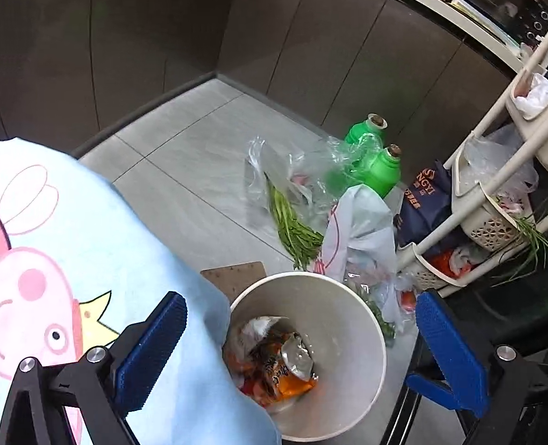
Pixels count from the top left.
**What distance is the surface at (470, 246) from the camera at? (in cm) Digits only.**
73.1

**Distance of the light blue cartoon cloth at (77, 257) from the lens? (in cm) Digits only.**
18.2

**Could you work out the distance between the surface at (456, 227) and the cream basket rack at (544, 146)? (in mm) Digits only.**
360

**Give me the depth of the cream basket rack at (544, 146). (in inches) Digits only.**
14.8

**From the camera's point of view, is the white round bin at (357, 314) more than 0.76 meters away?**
nope

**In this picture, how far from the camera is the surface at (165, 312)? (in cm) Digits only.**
9.9

